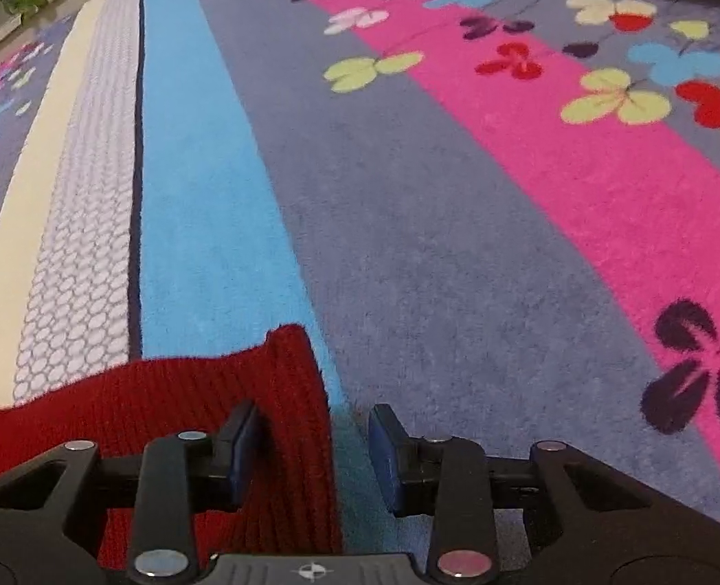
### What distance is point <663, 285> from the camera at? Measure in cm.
20.3cm

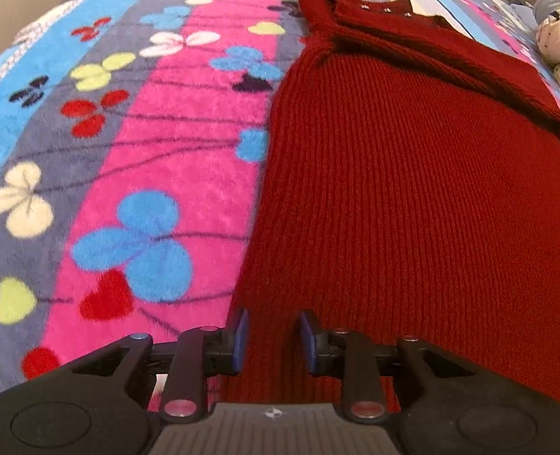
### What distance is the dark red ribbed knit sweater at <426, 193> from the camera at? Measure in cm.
22.5cm

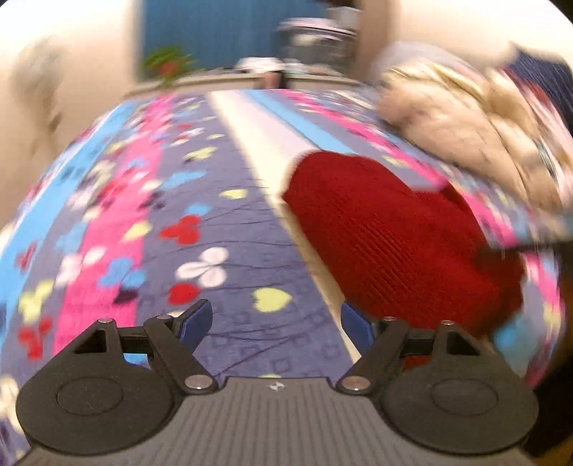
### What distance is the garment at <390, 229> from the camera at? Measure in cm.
25.4cm

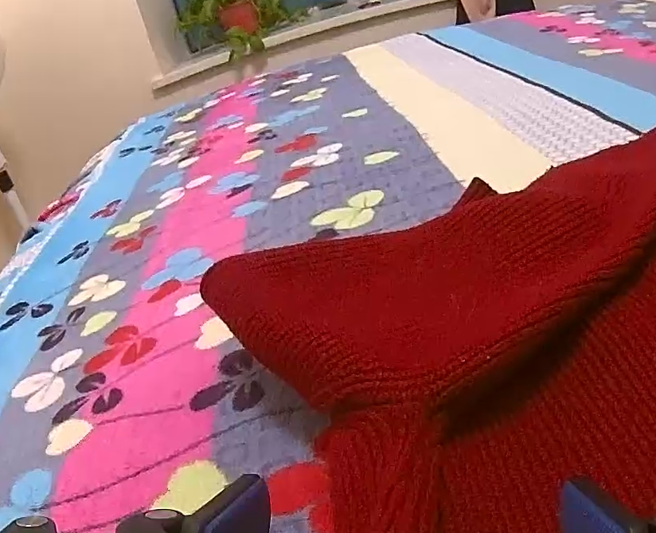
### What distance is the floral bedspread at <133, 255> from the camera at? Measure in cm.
62.2cm

